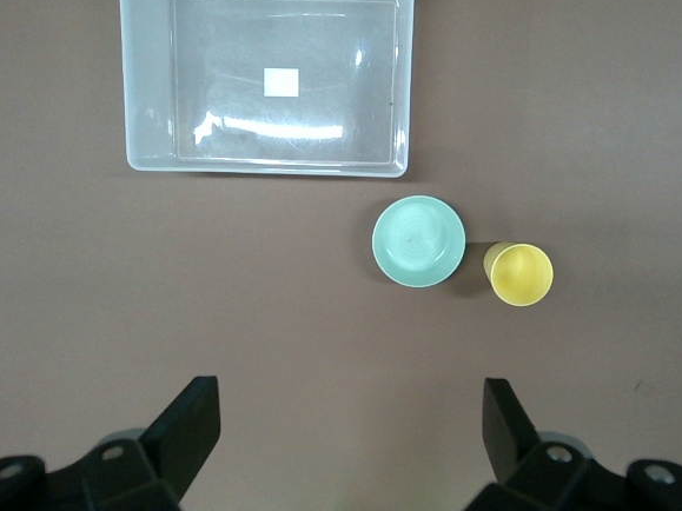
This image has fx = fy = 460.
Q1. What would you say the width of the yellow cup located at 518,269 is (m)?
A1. 0.080 metres

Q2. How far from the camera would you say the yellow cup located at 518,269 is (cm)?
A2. 59.5 centimetres

